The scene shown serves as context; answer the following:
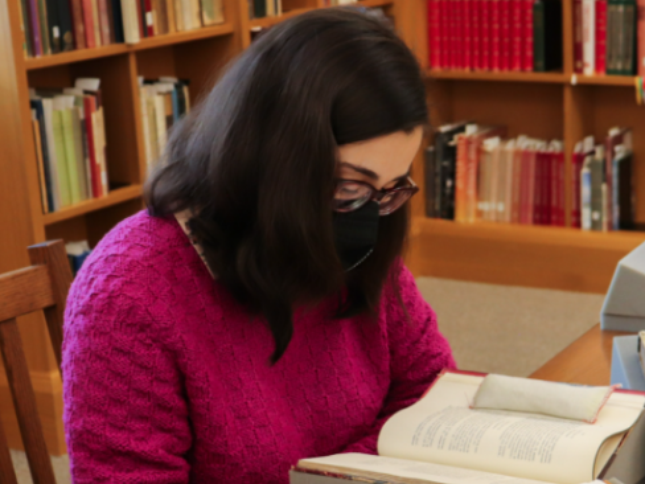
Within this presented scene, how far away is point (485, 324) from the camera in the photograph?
3203 millimetres

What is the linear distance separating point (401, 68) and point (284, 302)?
0.90 ft

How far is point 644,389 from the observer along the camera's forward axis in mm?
1015

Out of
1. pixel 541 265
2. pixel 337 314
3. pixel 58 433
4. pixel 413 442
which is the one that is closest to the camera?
pixel 413 442

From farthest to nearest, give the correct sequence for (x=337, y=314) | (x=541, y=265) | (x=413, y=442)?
(x=541, y=265), (x=337, y=314), (x=413, y=442)

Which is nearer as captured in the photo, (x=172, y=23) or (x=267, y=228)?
(x=267, y=228)

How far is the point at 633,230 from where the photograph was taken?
11.2 feet

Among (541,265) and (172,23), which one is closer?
(172,23)

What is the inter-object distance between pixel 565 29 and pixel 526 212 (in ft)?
2.23

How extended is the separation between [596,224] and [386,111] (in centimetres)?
262

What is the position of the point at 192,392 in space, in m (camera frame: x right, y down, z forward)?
(-0.14, 0.16, 1.00)

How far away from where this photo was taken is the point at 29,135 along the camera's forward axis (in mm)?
2272

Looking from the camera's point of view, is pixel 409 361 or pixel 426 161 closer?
pixel 409 361

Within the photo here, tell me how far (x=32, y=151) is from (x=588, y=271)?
6.69 ft

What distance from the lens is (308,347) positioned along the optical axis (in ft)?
3.71

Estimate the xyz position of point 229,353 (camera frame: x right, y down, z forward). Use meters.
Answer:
(-0.10, 0.12, 1.04)

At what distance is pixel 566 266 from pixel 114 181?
5.52 feet

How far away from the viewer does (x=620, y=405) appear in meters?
0.87

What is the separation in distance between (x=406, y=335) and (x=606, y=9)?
7.76 ft

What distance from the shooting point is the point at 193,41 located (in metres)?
2.99

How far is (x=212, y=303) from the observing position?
1028 mm

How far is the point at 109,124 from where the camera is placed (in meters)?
2.67

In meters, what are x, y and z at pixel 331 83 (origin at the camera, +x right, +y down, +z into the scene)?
(0.01, -0.16, 0.94)
